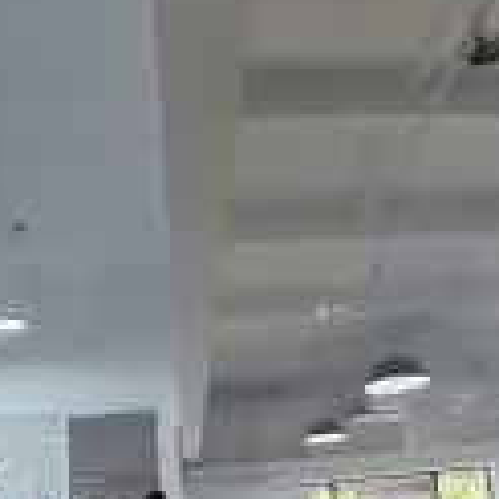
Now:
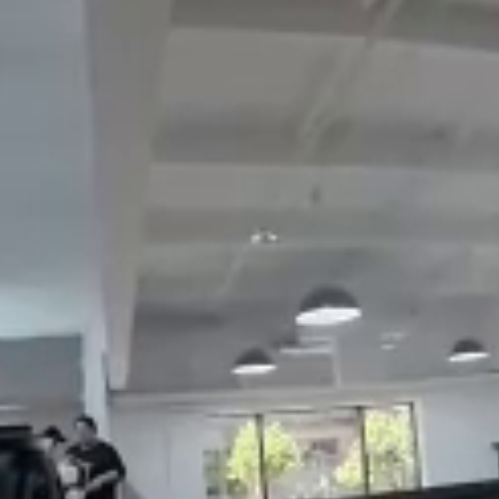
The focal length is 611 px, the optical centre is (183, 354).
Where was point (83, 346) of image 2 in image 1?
[157, 421]
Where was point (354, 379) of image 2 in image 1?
[427, 444]
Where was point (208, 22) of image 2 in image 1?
[267, 111]
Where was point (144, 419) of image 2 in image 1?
[217, 490]
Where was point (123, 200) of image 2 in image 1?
[198, 290]
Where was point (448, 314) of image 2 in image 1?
out of view
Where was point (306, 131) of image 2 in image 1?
[366, 205]
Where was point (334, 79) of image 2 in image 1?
[390, 154]
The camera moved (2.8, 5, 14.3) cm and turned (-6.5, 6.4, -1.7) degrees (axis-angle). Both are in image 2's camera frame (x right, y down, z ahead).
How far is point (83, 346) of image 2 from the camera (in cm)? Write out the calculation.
Same point in image 1: (157, 421)
Lens distortion: small
Corrected for the turn = (157, 421) rotated by (6.5, -6.4, 1.7) degrees = (87, 350)
Disparity in x = 87 - 83 = 4 px, too small to triangulate
Depth by eye ≈ 580.3 cm
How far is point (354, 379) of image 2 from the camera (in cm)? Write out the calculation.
Same point in image 1: (427, 444)
Lens distortion: too large to triangulate
Depth by eye ≈ 673.3 cm
